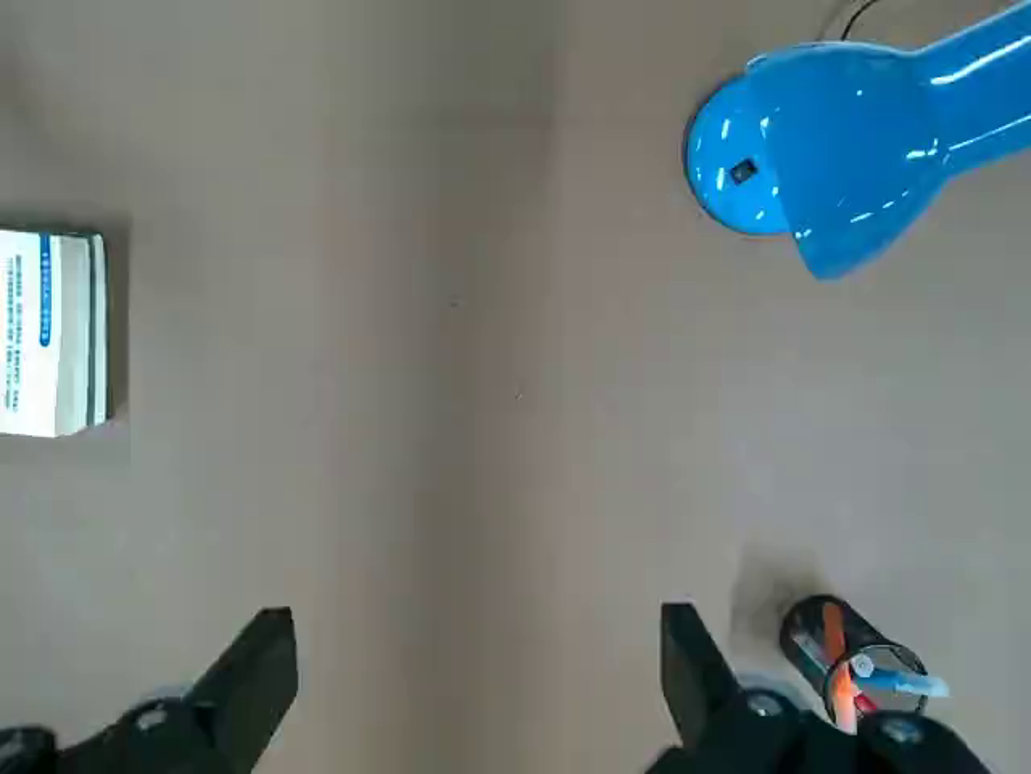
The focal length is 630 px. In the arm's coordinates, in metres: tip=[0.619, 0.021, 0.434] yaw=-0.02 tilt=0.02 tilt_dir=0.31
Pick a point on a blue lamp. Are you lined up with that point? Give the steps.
Blue lamp: pixel (825, 145)
Where the gripper would land: (500, 399)
Offset right in the image ≈ 0.135 m
Offset up in the image ≈ 0.140 m
Image right, in the arm's axes = (cos(yaw), sin(yaw)) = (cos(-0.02), sin(-0.02)) = (1.000, -0.020)
Image up, in the arm's axes = (-sin(yaw), cos(yaw)) = (0.020, 1.000)
Move = offset right · image right + offset up · image up = 0.135 · (1.000, -0.020) + 0.140 · (0.020, 1.000) = (0.138, 0.137) m
Target = tip + move = (0.619, 0.021) + (0.138, 0.137) = (0.757, 0.158) m
Distance to move = √(0.138² + 0.137²) = 0.194 m
Lined up (within 0.02 m)? 0.194 ≥ 0.02, so no
